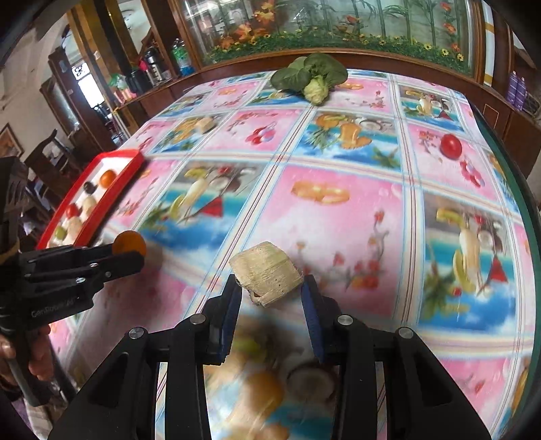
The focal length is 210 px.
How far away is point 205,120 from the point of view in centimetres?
29.9

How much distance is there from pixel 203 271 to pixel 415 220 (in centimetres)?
18.2

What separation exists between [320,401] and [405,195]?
0.18m

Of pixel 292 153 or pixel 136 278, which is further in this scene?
pixel 292 153

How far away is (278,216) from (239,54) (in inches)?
51.98

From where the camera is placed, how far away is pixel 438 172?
16.6 centimetres

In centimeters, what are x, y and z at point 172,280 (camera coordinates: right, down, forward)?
(-8.3, 4.7, 16.2)

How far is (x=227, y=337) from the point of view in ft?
0.25

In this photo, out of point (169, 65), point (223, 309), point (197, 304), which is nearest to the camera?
point (223, 309)

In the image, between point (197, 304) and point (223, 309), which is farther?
point (197, 304)

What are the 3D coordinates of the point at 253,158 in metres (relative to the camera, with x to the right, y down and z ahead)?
(-0.017, -0.077, 0.232)

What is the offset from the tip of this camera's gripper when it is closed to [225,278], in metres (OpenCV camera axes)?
(-0.034, 0.004, 0.025)

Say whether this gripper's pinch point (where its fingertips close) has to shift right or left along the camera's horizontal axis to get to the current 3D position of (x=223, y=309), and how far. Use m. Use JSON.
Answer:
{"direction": "left", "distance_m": 0.020}

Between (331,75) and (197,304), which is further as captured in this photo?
(331,75)

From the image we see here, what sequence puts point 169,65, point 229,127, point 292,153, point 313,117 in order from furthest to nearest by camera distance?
point 169,65
point 229,127
point 313,117
point 292,153

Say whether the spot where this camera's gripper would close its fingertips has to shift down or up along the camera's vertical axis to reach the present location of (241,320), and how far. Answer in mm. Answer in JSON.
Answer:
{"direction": "down", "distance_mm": 28}

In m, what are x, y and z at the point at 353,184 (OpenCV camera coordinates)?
(0.079, -0.038, 0.180)

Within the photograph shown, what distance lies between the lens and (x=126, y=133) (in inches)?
63.77

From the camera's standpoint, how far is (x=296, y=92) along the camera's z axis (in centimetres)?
34.2

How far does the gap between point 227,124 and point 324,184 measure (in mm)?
216

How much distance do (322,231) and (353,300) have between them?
0.195 ft

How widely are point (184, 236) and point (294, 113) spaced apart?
9.44 inches

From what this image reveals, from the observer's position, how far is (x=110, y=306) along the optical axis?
157mm

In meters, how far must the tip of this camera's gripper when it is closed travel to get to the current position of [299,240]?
0.04

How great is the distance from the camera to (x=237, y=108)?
0.35 metres

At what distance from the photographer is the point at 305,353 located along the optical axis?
111mm

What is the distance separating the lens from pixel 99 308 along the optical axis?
0.16m
